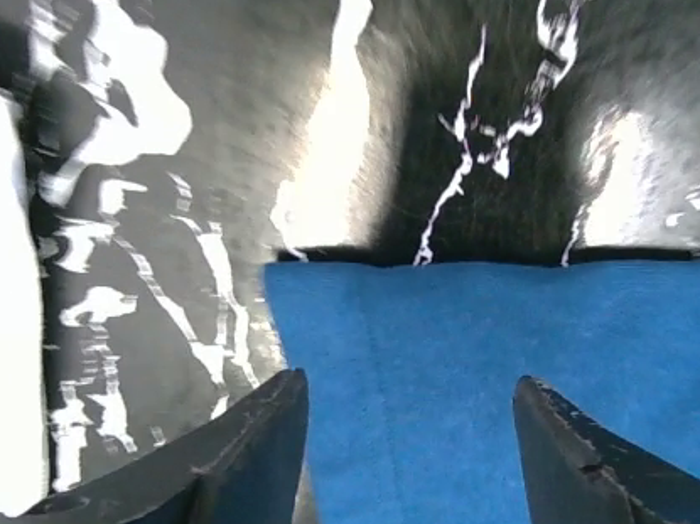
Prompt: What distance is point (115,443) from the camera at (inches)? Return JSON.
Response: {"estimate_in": 8.6}

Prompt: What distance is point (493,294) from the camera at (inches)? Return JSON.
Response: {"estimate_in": 6.8}

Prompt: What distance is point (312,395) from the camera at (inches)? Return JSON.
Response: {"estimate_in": 7.6}

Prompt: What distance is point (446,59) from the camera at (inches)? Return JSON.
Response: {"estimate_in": 6.2}

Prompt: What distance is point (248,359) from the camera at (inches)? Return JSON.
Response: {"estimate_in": 7.8}

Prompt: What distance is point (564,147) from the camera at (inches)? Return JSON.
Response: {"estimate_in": 6.3}

